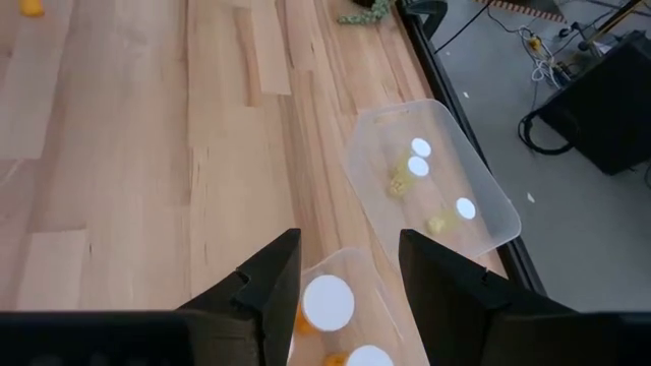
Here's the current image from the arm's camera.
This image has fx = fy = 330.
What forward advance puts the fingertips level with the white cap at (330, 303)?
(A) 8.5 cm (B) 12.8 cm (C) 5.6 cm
B
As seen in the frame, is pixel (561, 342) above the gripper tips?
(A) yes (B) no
B
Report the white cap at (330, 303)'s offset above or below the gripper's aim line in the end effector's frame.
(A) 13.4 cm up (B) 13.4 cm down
B
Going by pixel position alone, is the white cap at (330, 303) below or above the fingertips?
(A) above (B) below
B
